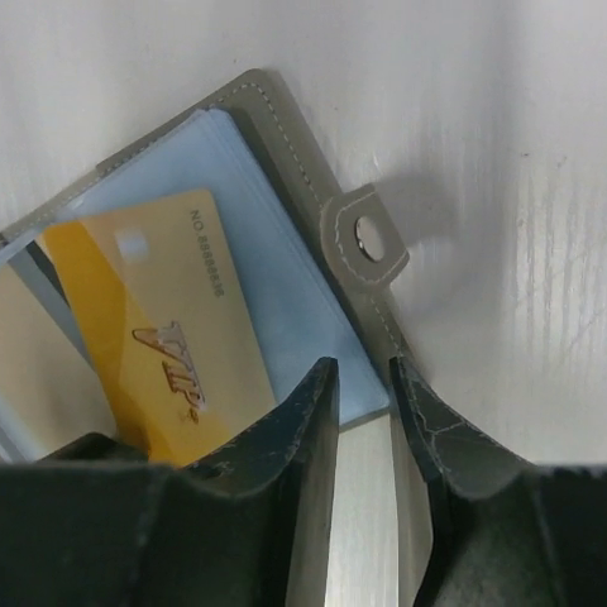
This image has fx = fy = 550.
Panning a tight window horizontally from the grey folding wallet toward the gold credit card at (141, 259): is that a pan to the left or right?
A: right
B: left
B
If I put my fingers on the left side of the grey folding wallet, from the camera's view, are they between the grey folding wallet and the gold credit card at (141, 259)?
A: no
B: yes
B
